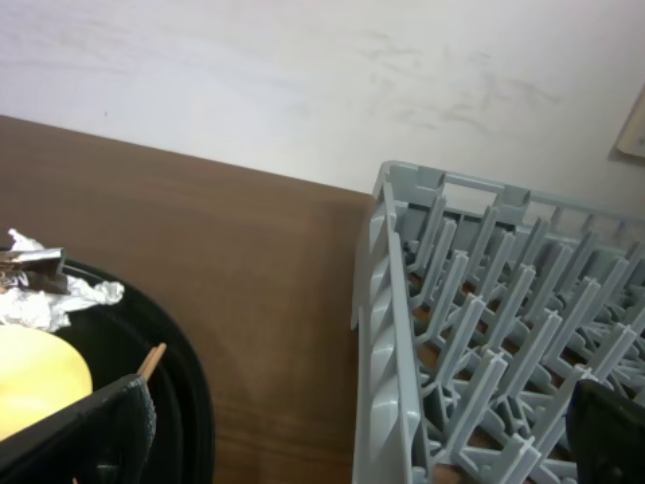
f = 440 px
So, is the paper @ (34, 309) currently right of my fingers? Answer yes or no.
no
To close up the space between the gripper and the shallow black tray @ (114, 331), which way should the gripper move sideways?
left
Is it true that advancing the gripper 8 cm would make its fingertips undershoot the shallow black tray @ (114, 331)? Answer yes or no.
yes
